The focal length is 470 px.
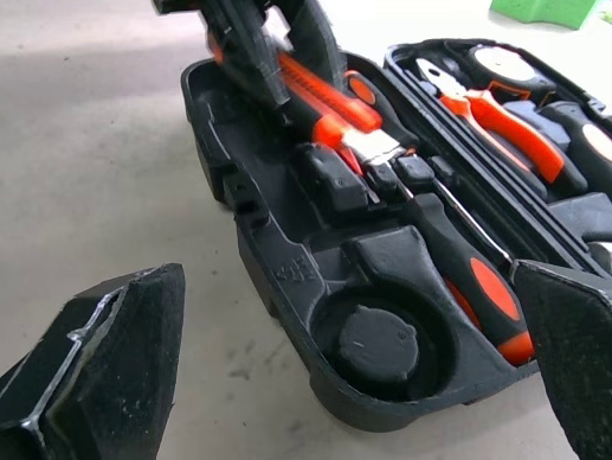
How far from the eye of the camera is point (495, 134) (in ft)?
1.018

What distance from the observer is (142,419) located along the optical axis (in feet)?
0.246

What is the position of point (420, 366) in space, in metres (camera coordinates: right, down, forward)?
(0.047, 0.056, 0.192)

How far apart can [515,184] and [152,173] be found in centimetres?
20.6

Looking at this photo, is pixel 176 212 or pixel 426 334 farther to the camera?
pixel 176 212

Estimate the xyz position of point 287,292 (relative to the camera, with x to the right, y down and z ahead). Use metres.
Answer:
(-0.008, 0.027, 0.199)

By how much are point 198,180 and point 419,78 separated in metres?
0.177

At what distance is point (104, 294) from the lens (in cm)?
7.4

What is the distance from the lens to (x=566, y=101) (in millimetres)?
349

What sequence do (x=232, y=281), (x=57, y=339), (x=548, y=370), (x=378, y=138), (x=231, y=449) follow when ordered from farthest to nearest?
(x=378, y=138) > (x=232, y=281) > (x=231, y=449) > (x=548, y=370) > (x=57, y=339)

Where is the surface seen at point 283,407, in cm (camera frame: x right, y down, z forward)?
(-0.9, 7.2, 19.1)

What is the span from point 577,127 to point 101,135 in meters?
0.308

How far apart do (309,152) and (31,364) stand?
0.695 feet

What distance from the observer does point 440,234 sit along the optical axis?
23.5cm

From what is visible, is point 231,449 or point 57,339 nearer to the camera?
point 57,339

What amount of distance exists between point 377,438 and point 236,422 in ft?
0.185

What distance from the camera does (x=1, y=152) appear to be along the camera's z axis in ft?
0.873

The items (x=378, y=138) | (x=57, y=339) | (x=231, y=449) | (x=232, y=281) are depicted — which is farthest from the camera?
(x=378, y=138)

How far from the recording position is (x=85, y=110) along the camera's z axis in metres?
0.302

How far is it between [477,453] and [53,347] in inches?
7.06

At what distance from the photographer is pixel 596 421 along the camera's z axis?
7.4 centimetres

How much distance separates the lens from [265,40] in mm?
248

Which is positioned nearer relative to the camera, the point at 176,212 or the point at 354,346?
the point at 354,346
